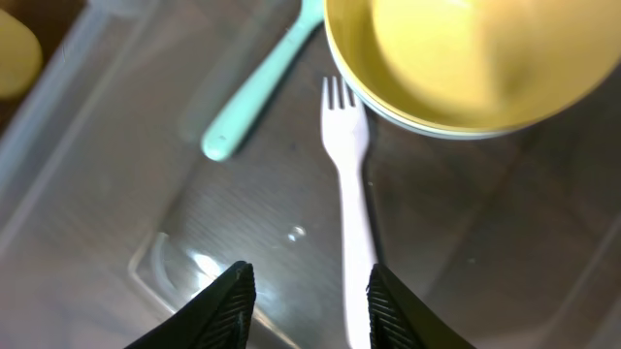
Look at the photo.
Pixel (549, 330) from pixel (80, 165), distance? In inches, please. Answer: Approximately 11.9 inches
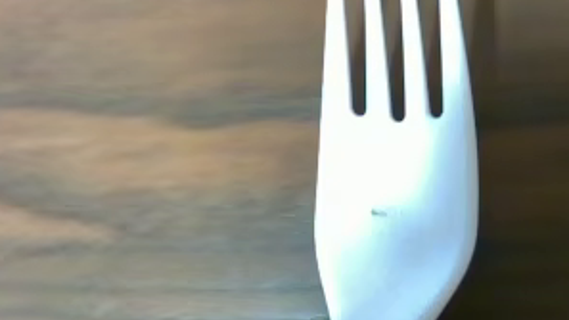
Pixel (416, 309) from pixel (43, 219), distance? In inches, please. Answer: Approximately 3.0 inches
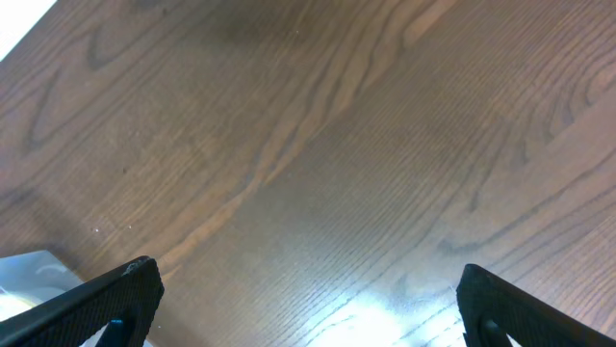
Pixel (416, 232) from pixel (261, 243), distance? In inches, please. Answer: Approximately 6.9 inches
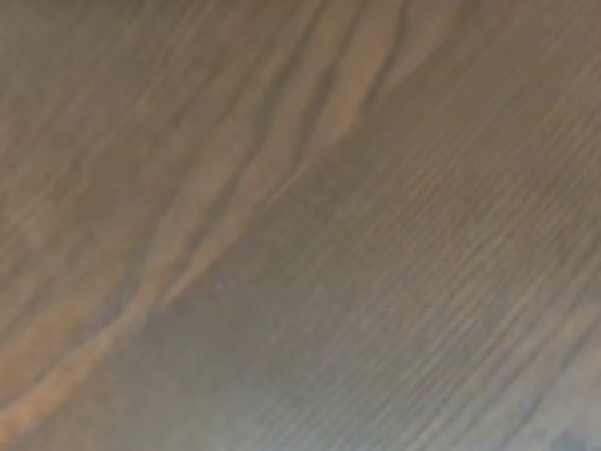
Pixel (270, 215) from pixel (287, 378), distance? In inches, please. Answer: Approximately 3.3 inches
